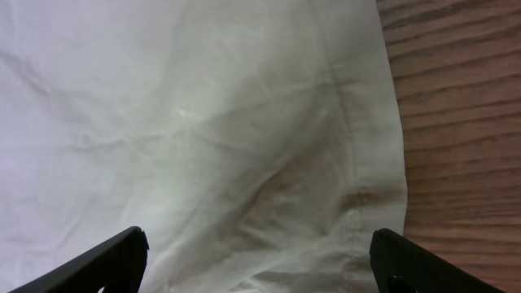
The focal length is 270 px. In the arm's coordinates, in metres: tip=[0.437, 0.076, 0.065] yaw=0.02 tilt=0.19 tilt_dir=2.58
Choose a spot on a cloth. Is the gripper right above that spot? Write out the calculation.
Cloth: at (199, 118)
Going straight down, the gripper lands at: (277, 166)
Gap right in the image: about -0.047 m
Gap up in the image: about 0.028 m
Image right, in the arm's axes = (cos(yaw), sin(yaw)) = (cos(0.02), sin(0.02)) = (1.000, 0.020)
Image up, in the arm's axes = (-sin(yaw), cos(yaw)) = (-0.020, 1.000)
Move = gap right * image right + gap up * image up = -0.047 * (1.000, 0.020) + 0.028 * (-0.020, 1.000) = (-0.048, 0.027) m
Target = tip + move = (0.437, 0.076) + (-0.048, 0.027) = (0.389, 0.103) m
Distance to move = sqrt((-0.048)^2 + 0.027^2) = 0.055 m
Lined up (within 0.02 m)? 0.055 >= 0.02, so no
